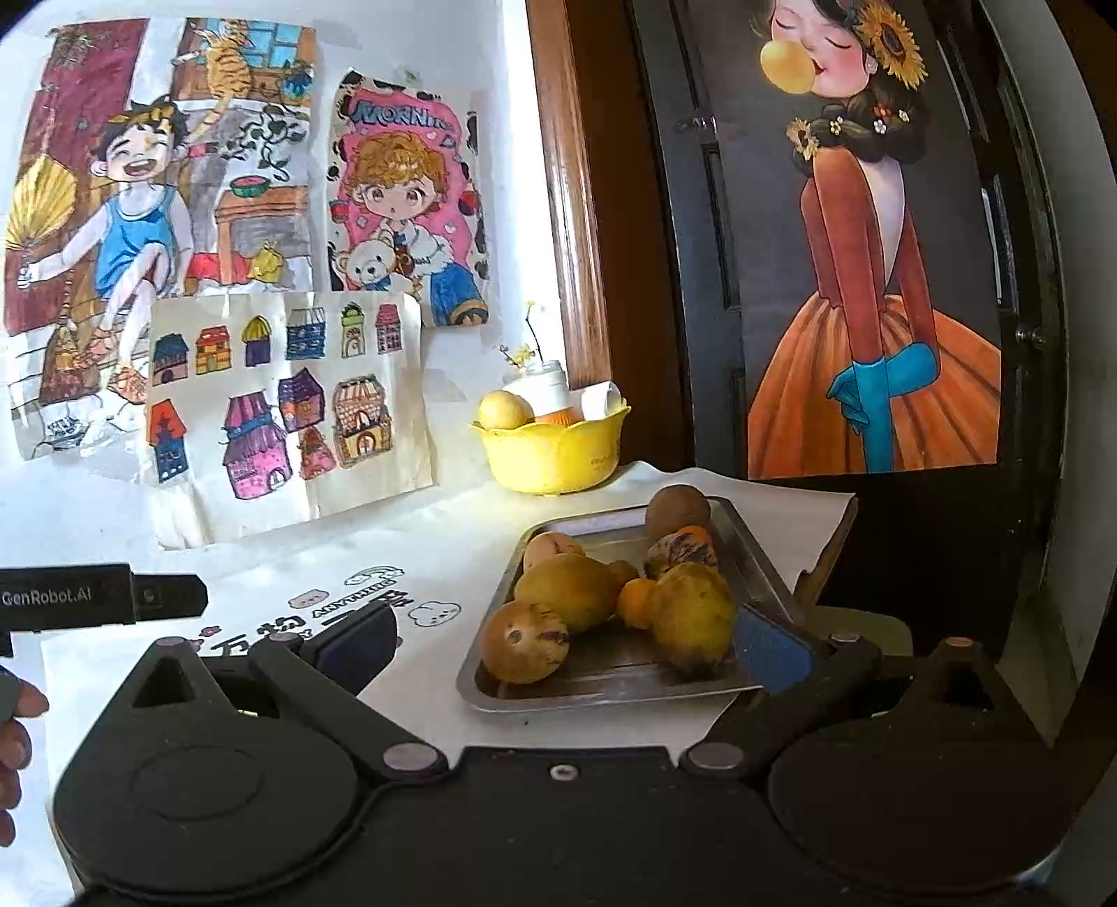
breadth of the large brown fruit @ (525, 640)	51 mm
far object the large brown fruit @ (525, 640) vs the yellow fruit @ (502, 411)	The yellow fruit
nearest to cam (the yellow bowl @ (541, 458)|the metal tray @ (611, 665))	The metal tray
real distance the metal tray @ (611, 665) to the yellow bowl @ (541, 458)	352 mm
